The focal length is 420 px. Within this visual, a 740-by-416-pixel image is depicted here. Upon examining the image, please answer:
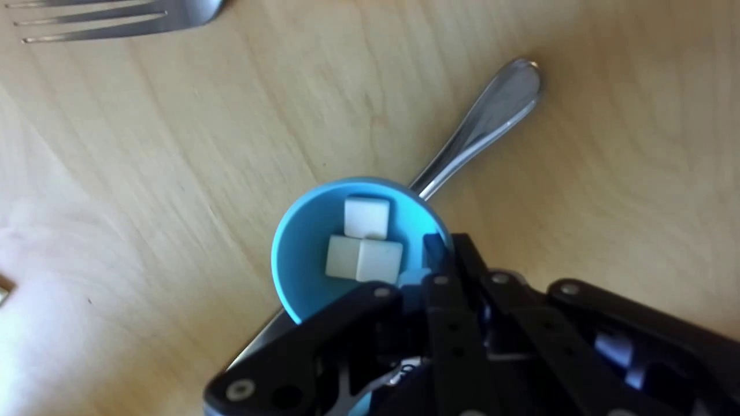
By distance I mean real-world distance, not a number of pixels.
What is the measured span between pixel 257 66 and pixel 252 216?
73 millimetres

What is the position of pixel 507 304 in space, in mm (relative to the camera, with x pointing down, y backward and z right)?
(25, -113, 36)

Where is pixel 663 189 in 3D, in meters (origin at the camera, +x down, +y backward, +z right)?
(-0.012, -0.239, 0.164)

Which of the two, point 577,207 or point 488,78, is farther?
point 577,207

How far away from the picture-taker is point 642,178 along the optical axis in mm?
235

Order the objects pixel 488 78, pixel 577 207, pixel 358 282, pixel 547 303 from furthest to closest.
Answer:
pixel 577 207 → pixel 488 78 → pixel 358 282 → pixel 547 303

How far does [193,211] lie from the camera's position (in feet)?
0.700

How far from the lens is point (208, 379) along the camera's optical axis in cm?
24.2

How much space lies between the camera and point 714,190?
0.795 feet

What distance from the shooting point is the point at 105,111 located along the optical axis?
19.6 cm

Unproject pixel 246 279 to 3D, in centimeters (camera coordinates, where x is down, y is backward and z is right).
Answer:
(3.7, -22.7, -6.7)

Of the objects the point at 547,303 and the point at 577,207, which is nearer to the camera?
the point at 547,303

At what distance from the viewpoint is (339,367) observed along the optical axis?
3.98 inches

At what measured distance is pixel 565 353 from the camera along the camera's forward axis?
0.290 feet

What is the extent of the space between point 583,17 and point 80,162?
252mm

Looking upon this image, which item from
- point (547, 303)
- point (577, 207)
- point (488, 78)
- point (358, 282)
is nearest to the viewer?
point (547, 303)

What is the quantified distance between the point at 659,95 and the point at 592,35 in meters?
0.051

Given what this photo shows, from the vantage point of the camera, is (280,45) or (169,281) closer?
(280,45)

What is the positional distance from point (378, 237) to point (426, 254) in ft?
0.104

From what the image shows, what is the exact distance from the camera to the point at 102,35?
187 mm

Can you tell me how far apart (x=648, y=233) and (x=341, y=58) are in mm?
199

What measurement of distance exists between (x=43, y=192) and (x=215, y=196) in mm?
80

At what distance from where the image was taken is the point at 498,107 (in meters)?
0.210
